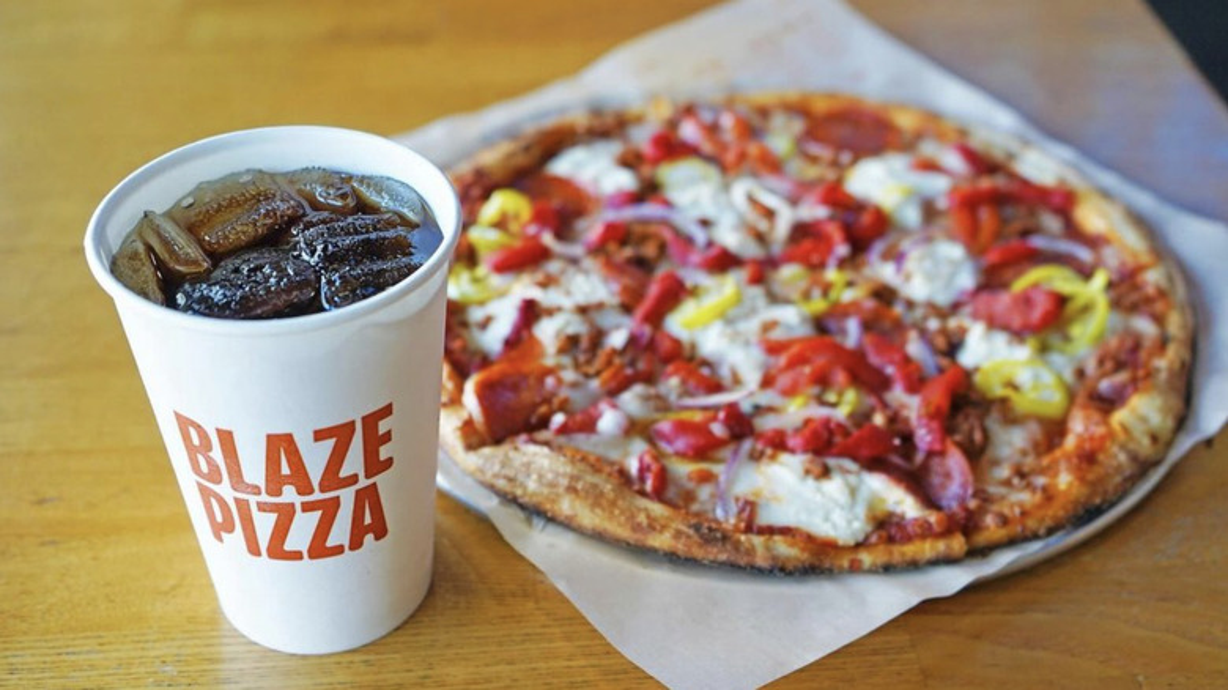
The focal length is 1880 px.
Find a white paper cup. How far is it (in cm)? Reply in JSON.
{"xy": [298, 410], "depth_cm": 46.3}
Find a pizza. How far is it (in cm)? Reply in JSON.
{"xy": [806, 333], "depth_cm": 64.0}
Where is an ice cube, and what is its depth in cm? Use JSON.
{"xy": [252, 287], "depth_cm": 45.8}
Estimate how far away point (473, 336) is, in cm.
63.9
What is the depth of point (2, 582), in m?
0.55
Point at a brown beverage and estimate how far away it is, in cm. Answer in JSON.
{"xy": [277, 243], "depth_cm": 48.4}
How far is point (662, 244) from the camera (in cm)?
68.9
